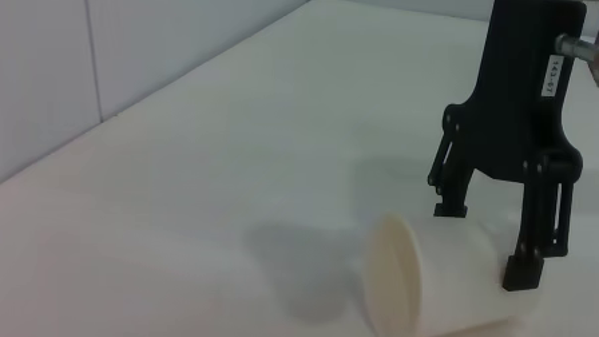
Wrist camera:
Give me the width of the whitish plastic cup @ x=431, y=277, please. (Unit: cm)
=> ~8 cm
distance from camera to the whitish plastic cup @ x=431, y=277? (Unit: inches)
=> ~16 in
